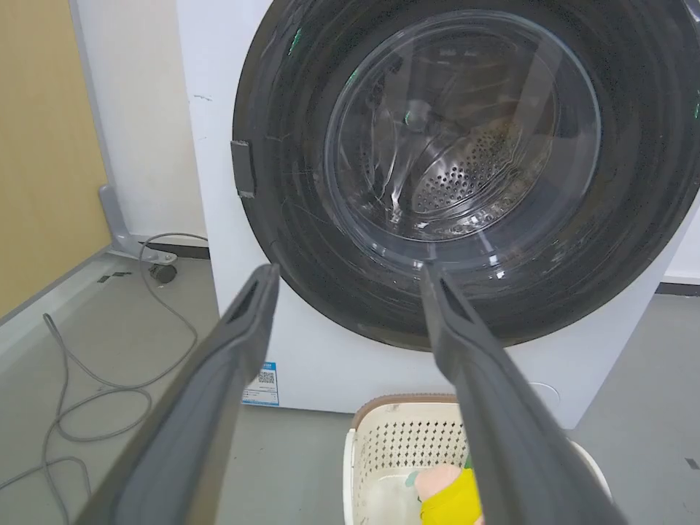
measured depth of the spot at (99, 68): 87.9 centimeters
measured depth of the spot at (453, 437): 54.8 centimeters
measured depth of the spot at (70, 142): 85.6 centimeters
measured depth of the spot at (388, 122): 43.0 centimeters
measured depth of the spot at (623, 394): 72.2 centimeters
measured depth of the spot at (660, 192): 35.6 centimeters
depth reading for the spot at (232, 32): 35.0 centimeters
